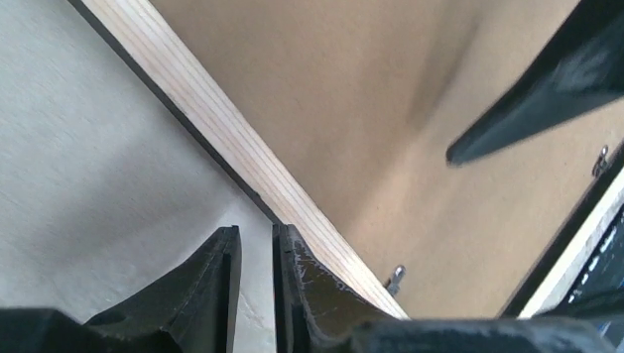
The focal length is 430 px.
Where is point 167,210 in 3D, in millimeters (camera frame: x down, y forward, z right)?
(13, 153, -53)

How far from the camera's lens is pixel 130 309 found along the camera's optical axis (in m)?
0.074

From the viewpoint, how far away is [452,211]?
229mm

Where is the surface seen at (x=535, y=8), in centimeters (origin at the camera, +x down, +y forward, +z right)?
(-8.8, 22.9, 11.7)

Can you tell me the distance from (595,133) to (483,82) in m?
0.125

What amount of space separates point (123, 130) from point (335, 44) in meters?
0.086

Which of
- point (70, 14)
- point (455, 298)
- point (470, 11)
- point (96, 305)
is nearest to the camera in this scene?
point (70, 14)

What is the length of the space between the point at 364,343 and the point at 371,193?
0.163 m

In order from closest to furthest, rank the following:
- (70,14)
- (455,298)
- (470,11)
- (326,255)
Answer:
(70,14)
(326,255)
(470,11)
(455,298)

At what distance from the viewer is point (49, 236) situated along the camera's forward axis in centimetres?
13.3

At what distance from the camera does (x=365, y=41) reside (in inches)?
6.83

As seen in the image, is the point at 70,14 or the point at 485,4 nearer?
the point at 70,14

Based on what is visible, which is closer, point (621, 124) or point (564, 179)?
point (564, 179)

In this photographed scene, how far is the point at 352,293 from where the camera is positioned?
88 millimetres

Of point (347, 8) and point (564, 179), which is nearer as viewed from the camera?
point (347, 8)

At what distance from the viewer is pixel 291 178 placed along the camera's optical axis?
160 mm

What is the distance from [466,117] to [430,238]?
64 millimetres

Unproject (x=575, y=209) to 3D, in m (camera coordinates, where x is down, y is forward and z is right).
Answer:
(0.022, 0.302, 0.178)

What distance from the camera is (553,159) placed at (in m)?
0.270

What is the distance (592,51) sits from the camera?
13.0cm

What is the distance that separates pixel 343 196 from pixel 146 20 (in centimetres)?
10.5

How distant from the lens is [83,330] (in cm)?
3.8

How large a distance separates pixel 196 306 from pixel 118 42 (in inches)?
3.33
